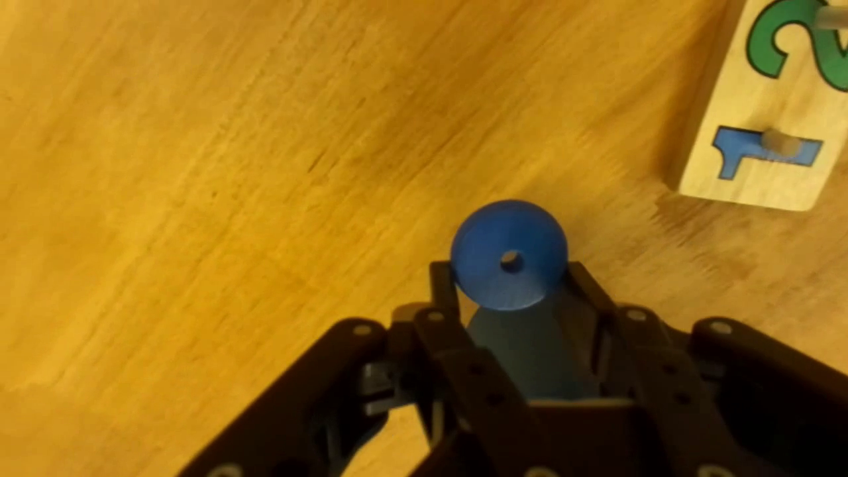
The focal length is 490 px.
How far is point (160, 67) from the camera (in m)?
0.19
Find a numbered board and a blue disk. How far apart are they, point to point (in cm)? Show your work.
Numbered board: pixel (776, 73), depth: about 17.1 cm
Blue disk: pixel (511, 247), depth: about 16.1 cm
Gap in the image plane: about 11.3 cm
Depth gap = 17.1 - 16.1 = 1.0 cm
Total distance = sqrt(gap in the image plane^2 + depth gap^2) = sqrt(11.3^2 + 1.0^2) = 11.3 cm
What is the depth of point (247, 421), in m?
0.09
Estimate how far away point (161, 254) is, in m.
0.22
